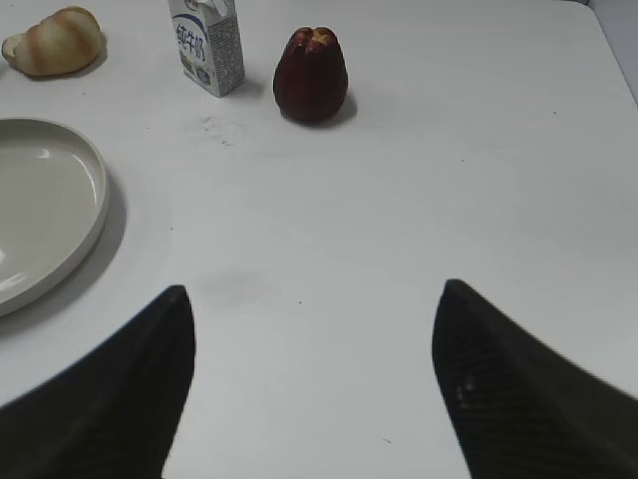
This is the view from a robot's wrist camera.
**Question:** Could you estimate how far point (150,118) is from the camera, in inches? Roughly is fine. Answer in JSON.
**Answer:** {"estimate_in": 20}

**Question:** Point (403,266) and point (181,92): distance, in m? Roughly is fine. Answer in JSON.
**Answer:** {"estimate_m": 0.32}

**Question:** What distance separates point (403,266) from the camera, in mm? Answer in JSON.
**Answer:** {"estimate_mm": 384}

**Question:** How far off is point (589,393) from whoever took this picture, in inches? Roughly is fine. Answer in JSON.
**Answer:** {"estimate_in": 3}

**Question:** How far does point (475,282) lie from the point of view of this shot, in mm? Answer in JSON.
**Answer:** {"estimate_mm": 374}

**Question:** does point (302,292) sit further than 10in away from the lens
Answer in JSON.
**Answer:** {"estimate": true}

